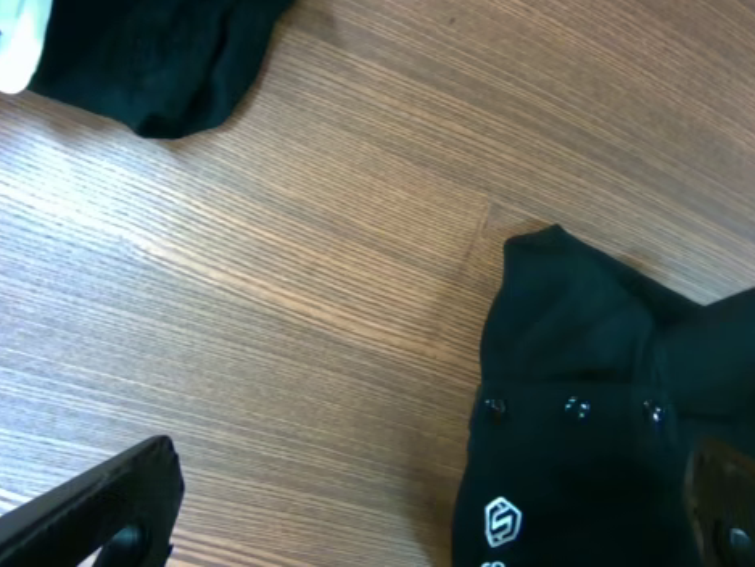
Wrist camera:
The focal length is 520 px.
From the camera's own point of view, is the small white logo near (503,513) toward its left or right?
right
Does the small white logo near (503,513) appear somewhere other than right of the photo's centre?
no
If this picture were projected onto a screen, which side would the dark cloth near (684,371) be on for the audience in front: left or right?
right
